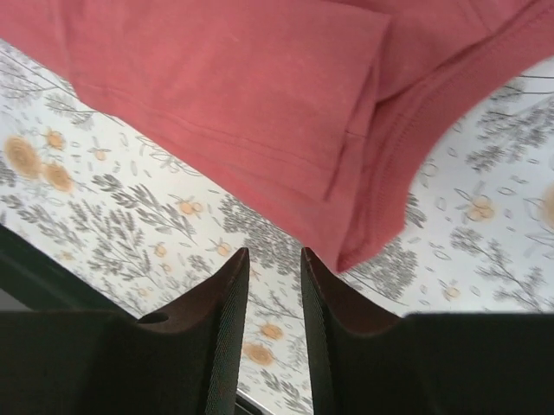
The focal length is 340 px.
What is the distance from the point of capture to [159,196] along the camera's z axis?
290mm

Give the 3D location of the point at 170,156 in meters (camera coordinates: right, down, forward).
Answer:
(-0.084, -0.044, 0.268)

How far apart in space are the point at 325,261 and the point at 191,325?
186 mm

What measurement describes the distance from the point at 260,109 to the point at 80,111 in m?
0.17

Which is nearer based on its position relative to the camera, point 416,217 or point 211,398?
point 211,398

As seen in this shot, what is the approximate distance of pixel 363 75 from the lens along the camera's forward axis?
181 mm

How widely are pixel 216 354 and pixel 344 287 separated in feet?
0.14

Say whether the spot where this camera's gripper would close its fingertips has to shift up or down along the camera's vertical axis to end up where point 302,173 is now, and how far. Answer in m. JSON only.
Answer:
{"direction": "up", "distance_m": 0.043}

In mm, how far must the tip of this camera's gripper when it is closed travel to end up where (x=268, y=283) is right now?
150

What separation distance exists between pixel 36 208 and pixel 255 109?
28.6 centimetres

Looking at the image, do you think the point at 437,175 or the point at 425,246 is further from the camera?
the point at 425,246

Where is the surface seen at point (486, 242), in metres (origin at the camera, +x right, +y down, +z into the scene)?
(0.136, 0.020, 0.218)

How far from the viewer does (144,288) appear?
1.152 ft

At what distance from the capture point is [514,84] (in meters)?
0.18

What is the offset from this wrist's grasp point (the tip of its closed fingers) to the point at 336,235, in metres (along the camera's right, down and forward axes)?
(0.042, -0.003, 0.084)

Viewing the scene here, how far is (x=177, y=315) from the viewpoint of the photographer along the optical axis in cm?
7.6

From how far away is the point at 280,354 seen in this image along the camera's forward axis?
1.081 feet

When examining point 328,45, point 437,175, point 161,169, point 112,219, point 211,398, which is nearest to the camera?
point 211,398

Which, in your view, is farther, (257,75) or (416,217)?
(416,217)

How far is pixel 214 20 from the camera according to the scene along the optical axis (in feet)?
0.61

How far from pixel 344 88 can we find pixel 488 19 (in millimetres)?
75

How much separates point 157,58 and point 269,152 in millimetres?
89

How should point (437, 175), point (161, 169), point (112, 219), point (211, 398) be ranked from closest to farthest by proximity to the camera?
point (211, 398) < point (437, 175) < point (161, 169) < point (112, 219)

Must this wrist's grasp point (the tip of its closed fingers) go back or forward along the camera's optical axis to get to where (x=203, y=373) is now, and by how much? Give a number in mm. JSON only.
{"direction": "back", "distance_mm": 90}

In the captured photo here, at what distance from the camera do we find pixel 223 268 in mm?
115

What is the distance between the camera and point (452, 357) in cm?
3.1

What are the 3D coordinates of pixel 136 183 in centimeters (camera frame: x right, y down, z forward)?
(-12.1, -2.4, 29.2)
